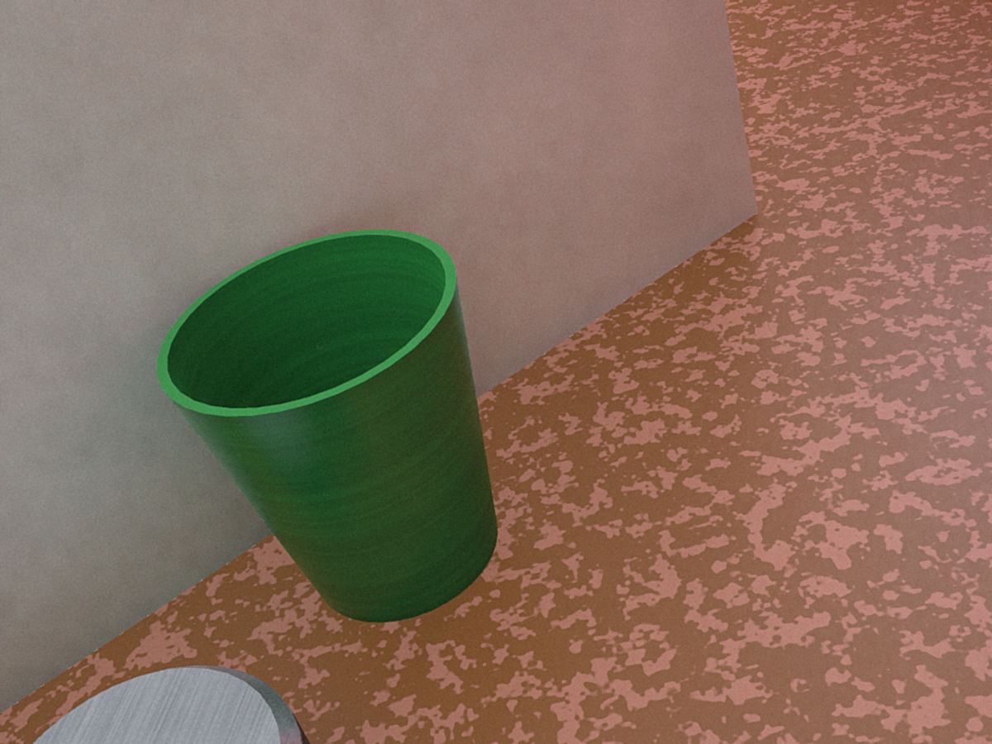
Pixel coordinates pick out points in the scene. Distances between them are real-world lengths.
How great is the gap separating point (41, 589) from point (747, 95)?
1.257 ft

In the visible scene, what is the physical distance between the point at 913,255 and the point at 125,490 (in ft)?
0.928

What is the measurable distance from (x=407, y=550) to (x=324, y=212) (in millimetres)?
109

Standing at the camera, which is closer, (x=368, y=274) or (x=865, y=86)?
(x=368, y=274)

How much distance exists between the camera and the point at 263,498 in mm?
330

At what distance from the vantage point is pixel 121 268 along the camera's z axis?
34.6 centimetres

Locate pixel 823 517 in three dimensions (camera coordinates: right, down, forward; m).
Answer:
(0.094, 0.042, 0.351)

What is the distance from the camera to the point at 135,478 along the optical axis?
0.373 m

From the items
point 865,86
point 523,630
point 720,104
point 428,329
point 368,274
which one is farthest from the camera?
point 865,86

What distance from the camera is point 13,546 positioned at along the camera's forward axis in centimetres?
35.8

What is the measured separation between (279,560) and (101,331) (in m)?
0.097

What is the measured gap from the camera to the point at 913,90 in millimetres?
537

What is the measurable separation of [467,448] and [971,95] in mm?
309

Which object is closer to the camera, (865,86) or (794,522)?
(794,522)

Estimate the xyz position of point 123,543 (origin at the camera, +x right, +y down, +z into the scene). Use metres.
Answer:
(-0.115, 0.053, 0.378)

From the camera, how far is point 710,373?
417 millimetres

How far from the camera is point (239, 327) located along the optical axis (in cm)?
36.5

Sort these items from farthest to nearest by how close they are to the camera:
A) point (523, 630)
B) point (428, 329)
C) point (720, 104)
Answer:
point (720, 104), point (523, 630), point (428, 329)

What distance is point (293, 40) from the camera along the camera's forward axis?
1.152 ft

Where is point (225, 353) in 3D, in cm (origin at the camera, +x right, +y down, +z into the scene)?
(-8.0, -0.6, 36.2)

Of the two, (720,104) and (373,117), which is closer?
(373,117)

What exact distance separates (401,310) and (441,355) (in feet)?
0.185

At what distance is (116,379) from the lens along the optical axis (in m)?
0.357
